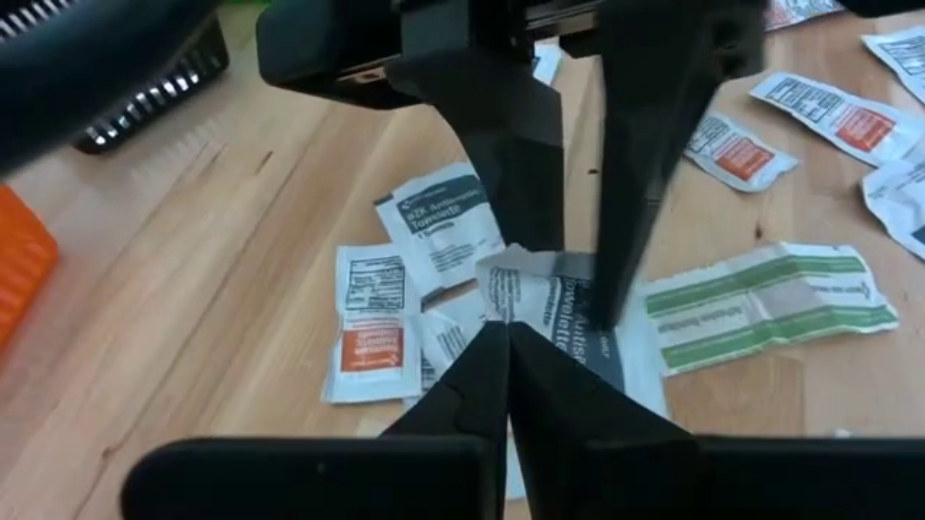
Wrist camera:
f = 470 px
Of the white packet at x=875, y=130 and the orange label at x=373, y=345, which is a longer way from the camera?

The white packet.

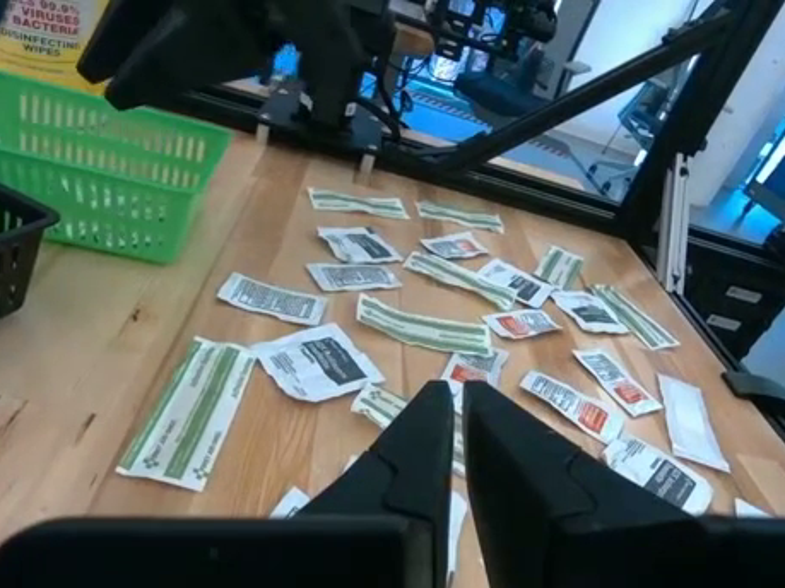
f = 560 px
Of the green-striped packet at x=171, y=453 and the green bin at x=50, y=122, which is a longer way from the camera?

The green bin.

